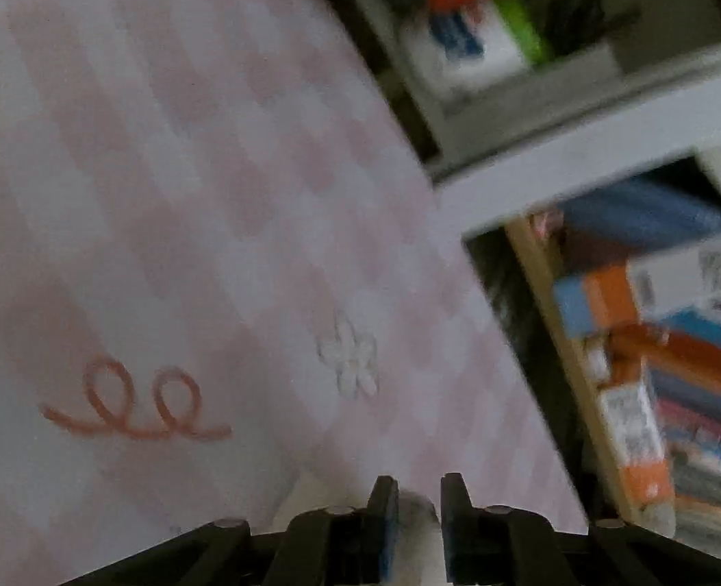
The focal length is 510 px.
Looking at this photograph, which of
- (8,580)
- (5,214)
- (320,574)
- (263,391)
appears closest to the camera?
(320,574)

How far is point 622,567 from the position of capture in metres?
0.064

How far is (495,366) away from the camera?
33.4 cm

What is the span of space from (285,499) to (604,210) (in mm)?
327

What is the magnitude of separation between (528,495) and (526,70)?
1.019 ft

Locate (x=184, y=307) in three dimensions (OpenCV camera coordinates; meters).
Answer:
(-0.060, 0.004, 0.168)

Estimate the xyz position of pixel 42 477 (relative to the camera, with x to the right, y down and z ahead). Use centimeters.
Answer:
(-8.8, 4.5, 11.2)

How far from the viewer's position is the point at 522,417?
345 millimetres

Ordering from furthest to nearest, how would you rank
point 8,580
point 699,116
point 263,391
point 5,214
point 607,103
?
point 607,103
point 699,116
point 263,391
point 5,214
point 8,580

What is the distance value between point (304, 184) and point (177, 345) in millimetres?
107

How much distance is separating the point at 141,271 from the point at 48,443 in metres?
0.063

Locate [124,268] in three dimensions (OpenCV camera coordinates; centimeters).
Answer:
(-7.7, -1.0, 15.4)

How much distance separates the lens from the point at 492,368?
1.083 ft

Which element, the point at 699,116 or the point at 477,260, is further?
the point at 477,260

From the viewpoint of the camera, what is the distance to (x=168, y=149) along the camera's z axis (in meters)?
0.181

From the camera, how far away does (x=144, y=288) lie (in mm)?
158

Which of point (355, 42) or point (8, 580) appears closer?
point (8, 580)

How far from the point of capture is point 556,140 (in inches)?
11.53

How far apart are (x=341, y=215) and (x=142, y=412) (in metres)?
0.143

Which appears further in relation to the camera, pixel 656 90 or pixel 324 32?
pixel 324 32

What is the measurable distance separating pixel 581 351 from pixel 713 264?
5.04 inches

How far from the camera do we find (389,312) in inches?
10.22

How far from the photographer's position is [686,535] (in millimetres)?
452
